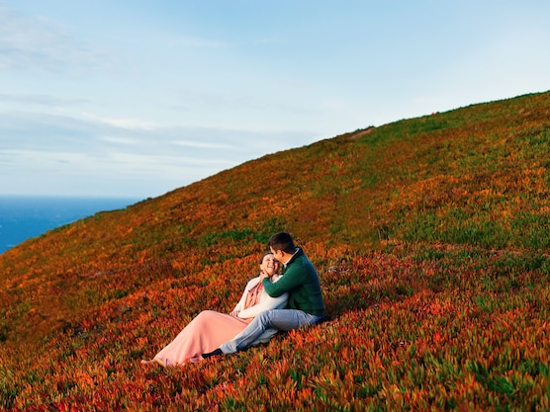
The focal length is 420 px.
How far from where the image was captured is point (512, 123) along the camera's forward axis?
25.6 metres

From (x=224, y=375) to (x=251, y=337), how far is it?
4.15ft

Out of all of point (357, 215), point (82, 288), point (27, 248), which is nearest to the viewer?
point (82, 288)

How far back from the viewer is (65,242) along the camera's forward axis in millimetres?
26784

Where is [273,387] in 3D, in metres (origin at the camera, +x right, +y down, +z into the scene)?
(-0.02, 1.99, 4.62)

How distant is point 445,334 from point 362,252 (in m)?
7.74

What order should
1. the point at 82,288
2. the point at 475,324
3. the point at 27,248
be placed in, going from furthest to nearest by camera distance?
the point at 27,248
the point at 82,288
the point at 475,324

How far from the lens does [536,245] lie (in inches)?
457

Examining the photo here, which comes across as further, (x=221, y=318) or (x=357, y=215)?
(x=357, y=215)

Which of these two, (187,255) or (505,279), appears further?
(187,255)

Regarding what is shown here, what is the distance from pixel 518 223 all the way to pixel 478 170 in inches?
277

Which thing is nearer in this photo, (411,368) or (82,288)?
(411,368)

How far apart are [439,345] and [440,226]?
9823mm

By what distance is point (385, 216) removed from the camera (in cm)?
1663

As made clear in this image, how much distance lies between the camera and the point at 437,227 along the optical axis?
14206 mm

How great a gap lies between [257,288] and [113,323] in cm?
479

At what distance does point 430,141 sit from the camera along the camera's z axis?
90.3 ft

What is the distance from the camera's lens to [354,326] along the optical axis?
630 cm

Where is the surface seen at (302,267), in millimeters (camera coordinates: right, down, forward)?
(444, 1010, 6976)

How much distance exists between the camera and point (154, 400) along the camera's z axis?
507 cm

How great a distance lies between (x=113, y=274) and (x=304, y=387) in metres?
13.2

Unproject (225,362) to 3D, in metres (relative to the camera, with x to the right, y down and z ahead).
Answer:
(-0.72, 2.23, 6.02)

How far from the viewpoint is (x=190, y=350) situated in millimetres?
6799
